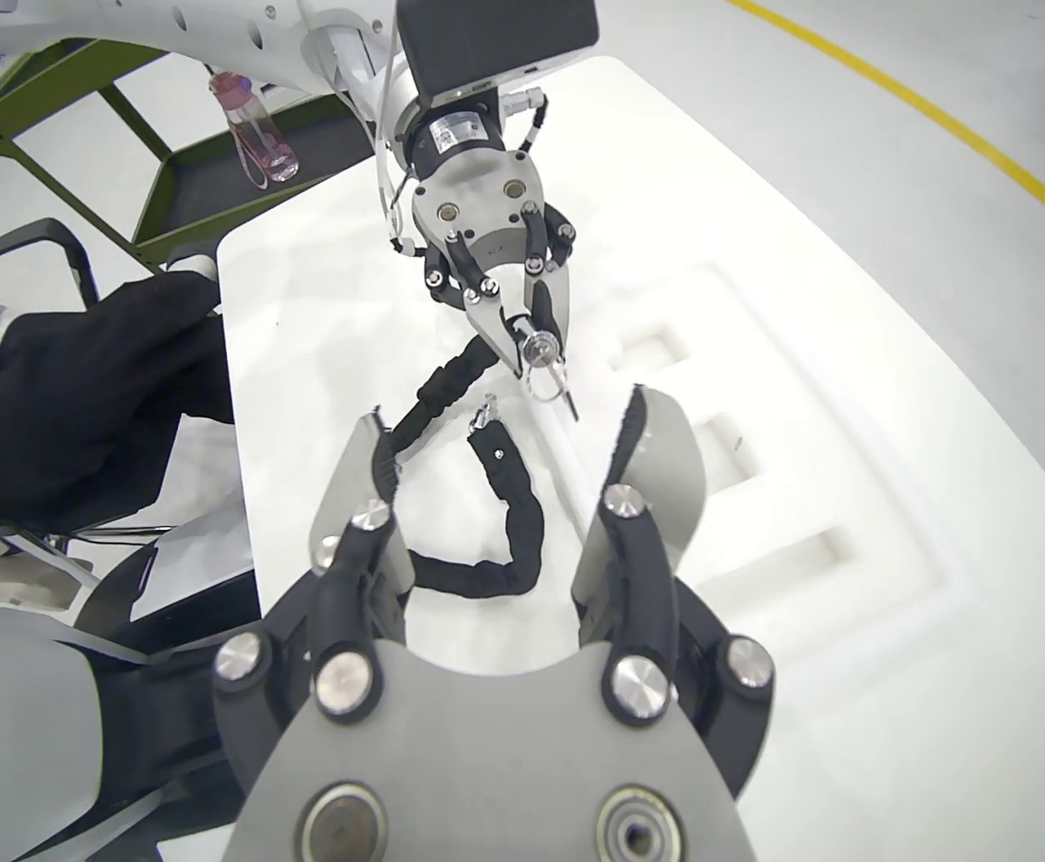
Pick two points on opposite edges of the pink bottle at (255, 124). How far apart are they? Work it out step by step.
Physical span ~ 8.9 cm
Opposite edges: (231, 135), (271, 117)
Span in the image = sqrt((271 - 231)**2 + (135 - 117)**2) = 44 px
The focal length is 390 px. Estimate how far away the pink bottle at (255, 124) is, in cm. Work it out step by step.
Depth = focal length * physical span / span in the image = 390 * 8.9 / 44 = 78.9 cm
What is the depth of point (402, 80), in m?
0.21
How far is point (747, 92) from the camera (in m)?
1.27
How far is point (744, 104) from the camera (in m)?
1.25
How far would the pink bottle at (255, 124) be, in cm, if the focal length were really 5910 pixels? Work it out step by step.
Depth = focal length * physical span / span in the image = 5910 * 8.9 / 44 = 1195.4 cm
